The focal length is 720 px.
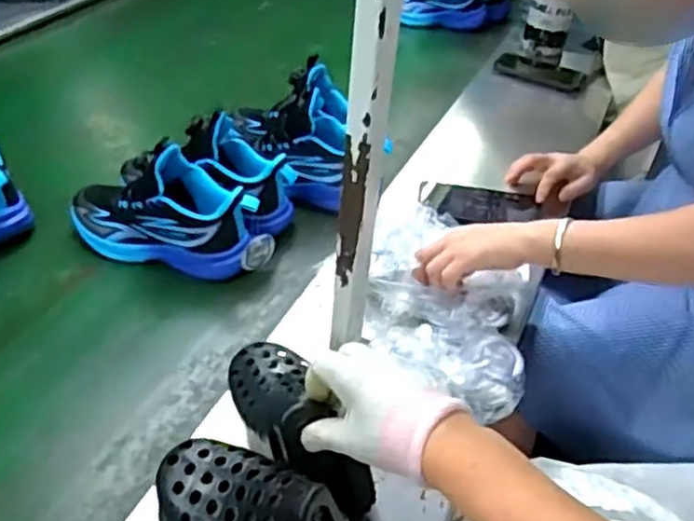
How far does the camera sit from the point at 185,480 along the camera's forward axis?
51.1 cm

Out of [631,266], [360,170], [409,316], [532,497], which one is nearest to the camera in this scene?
[532,497]

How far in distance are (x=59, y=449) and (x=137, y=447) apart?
0.07 metres

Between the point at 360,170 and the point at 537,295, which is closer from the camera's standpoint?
the point at 360,170

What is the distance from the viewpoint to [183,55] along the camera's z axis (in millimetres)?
1440

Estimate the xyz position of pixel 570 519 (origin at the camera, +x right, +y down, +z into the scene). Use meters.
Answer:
(0.123, 0.142, 0.396)

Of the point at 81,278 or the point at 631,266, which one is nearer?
the point at 631,266

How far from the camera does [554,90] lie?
1482mm

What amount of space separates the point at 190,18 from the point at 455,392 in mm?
1145

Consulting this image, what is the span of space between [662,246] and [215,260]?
485 mm

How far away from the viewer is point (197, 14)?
5.069 feet

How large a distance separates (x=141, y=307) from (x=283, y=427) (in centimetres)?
36.7

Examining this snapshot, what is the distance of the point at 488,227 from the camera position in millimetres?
771

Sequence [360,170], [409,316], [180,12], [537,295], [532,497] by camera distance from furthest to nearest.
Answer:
[180,12]
[537,295]
[409,316]
[360,170]
[532,497]

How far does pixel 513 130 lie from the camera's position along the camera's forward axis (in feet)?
5.10

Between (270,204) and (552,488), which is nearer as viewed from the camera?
(552,488)

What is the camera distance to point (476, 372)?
2.328ft

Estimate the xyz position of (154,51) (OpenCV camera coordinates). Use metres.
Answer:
(-0.383, -0.415, 1.435)

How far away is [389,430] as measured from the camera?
18.39 inches

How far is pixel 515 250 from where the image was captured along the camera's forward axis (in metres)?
0.75

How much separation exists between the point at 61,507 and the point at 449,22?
1314 millimetres

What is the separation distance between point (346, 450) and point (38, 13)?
1271 mm

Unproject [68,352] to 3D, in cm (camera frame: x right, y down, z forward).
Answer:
(-29.3, 9.7, 75.8)
